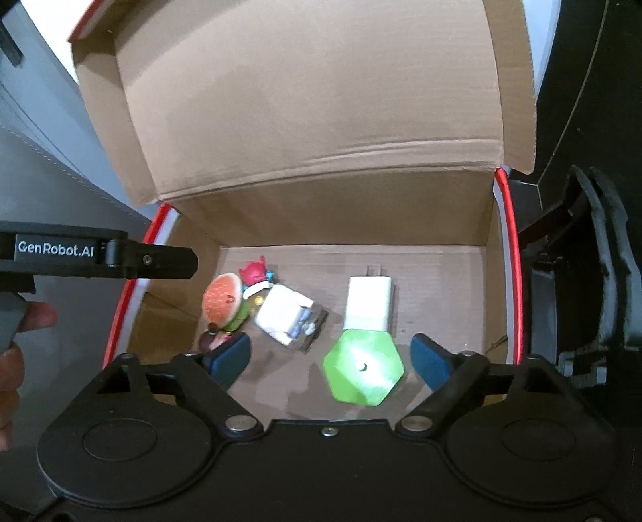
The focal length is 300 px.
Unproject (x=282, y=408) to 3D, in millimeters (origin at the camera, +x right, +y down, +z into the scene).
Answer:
(-42, 129, 254)

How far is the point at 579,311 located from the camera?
0.146 metres

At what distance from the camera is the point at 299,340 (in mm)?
245

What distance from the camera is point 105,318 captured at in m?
0.260

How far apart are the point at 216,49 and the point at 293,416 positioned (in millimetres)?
307

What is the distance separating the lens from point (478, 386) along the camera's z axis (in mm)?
75

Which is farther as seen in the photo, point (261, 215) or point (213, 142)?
point (261, 215)

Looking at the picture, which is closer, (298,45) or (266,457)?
(266,457)

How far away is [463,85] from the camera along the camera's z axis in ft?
0.430

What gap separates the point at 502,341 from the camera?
14.9 cm

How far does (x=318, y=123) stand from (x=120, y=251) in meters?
0.140

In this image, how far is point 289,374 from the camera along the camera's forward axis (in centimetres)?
26.6

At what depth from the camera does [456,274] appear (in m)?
0.247

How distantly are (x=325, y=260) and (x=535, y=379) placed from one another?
0.243m

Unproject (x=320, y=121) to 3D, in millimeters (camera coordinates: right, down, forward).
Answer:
(-5, -95, 176)

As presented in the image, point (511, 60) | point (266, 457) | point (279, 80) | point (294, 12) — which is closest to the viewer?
point (266, 457)

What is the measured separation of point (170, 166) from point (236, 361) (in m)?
0.221

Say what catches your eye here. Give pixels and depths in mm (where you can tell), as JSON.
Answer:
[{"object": "green hexagon", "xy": [363, 372], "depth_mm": 196}, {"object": "burger toy", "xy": [223, 301], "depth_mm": 288}, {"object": "white charger", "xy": [369, 307], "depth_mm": 244}, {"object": "red-capped toy bottle", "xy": [255, 281], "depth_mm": 291}, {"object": "open cardboard box", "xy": [488, 277]}, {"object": "white block", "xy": [287, 315], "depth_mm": 241}]
